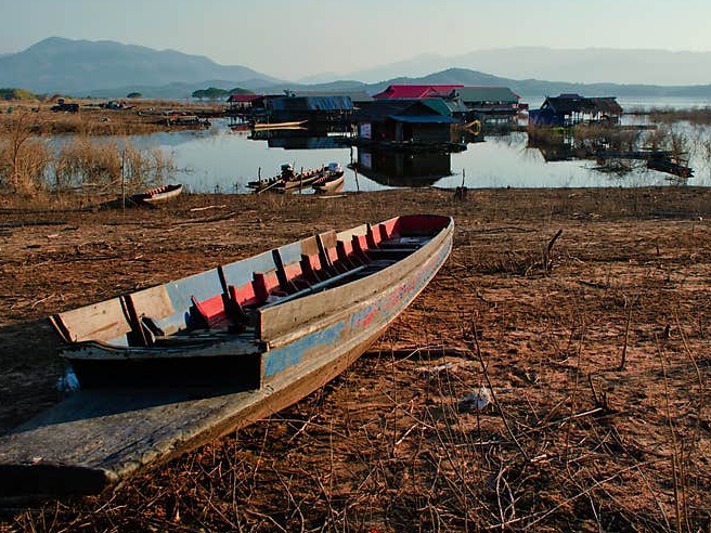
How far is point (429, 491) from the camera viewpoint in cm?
414

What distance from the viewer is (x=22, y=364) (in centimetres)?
641

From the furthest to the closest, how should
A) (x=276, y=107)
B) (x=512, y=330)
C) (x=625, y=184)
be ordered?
1. (x=276, y=107)
2. (x=625, y=184)
3. (x=512, y=330)

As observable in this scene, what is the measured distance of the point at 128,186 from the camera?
2171 centimetres

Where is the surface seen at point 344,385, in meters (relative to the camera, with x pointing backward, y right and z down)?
(-5.83, -0.09, 1.00)

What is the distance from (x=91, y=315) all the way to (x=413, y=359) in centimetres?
284

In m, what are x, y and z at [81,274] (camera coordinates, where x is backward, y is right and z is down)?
(-9.89, -3.84, 0.11)

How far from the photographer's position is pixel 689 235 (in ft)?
38.7

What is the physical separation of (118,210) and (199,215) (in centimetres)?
224

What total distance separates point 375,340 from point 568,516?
286cm

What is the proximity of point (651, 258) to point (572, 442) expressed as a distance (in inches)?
251

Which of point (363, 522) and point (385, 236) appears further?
point (385, 236)

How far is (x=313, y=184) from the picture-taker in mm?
22973

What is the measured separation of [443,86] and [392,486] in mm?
75391

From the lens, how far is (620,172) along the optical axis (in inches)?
1076

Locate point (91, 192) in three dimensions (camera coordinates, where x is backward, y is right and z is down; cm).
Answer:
(-2039, -765, -216)

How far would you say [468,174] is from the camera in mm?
28902

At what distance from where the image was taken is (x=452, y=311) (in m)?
7.87

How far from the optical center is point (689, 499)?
3.93 meters

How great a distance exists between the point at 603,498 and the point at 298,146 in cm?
4255

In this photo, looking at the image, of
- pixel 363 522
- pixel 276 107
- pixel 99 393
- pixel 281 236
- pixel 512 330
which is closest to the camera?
pixel 363 522

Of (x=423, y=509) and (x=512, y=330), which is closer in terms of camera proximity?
(x=423, y=509)

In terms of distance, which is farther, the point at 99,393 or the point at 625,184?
the point at 625,184
